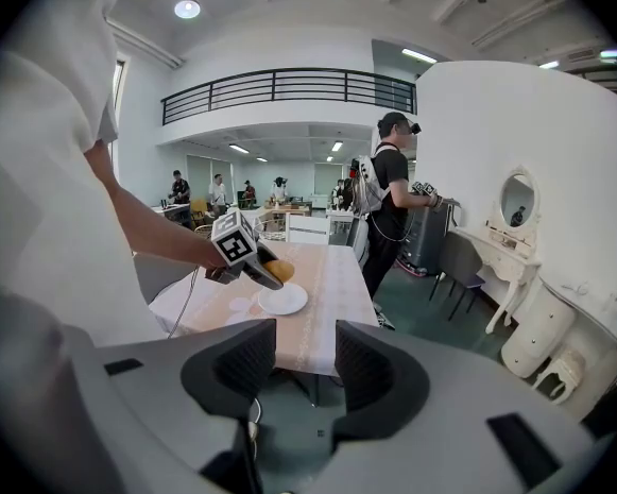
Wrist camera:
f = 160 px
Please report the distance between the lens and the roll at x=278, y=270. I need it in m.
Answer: Its depth is about 0.380m.
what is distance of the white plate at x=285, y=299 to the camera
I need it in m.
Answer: About 0.477m.
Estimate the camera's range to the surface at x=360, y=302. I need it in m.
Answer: Estimated at 0.481m.
